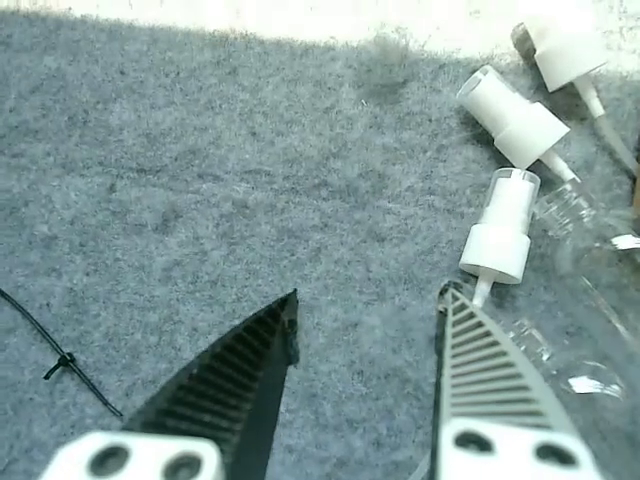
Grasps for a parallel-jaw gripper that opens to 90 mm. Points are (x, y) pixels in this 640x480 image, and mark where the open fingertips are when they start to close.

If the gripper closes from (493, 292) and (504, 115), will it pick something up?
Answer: No

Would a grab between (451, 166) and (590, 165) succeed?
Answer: Yes

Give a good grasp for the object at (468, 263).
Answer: [[406, 206], [595, 196]]

